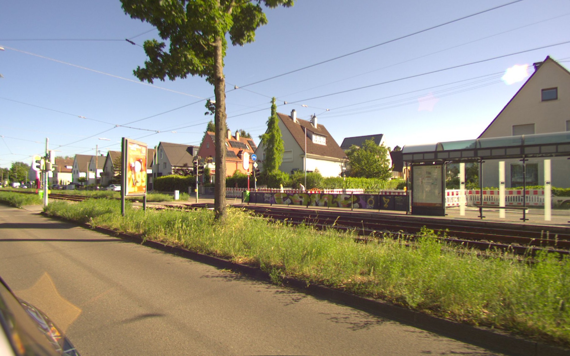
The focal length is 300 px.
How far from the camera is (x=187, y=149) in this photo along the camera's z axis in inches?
2596

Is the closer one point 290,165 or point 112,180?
point 290,165

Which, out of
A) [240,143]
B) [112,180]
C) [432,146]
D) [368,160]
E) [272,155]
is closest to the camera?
[432,146]

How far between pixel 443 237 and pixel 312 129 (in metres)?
37.4

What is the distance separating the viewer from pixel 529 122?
23.1m

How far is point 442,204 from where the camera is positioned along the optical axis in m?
12.3

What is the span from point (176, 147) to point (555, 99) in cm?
6034

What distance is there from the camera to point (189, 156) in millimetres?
64597

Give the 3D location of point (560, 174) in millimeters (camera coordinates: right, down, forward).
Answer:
(20732, -196, 21979)

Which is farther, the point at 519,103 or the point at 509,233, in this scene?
the point at 519,103

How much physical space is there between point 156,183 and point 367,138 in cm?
4077

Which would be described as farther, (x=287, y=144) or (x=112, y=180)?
(x=112, y=180)

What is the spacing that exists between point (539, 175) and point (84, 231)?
29.4 metres

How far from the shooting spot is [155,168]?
52436 millimetres

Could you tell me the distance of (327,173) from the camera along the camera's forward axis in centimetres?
4160

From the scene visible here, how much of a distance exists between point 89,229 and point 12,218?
26.9ft

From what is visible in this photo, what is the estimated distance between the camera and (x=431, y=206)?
12.6 meters

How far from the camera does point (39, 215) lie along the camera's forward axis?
53.0ft

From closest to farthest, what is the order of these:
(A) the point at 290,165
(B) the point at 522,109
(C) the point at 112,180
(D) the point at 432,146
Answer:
(D) the point at 432,146 < (B) the point at 522,109 < (A) the point at 290,165 < (C) the point at 112,180

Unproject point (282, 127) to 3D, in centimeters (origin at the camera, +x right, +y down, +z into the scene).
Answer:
(21, -652, 3996)

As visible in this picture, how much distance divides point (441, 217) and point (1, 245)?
48.5 feet

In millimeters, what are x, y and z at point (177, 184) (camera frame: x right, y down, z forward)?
(-15734, 1160, 45159)

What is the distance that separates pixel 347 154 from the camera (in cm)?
5225
